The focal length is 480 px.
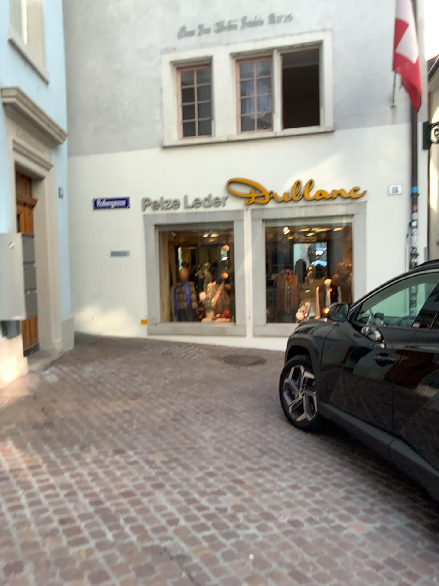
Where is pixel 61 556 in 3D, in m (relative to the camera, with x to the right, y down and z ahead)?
(-0.75, 1.24, 2.28)

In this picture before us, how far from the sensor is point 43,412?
4.41m

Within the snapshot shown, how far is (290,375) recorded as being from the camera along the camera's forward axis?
478cm

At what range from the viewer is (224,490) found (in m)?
3.12

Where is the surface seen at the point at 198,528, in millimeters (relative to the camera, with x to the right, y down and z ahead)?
(-116, 1284, 2621)

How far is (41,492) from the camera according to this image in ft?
9.49

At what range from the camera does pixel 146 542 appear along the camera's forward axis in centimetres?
245

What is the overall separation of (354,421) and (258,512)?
1.04 m

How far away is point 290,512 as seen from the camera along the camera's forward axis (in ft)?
9.50

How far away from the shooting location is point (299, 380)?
183 inches

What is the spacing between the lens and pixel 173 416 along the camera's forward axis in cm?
456

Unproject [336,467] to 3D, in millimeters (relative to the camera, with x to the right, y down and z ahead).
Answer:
(881, 1337, 3689)

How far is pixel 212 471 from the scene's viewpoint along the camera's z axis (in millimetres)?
3393

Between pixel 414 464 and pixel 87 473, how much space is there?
7.05 ft
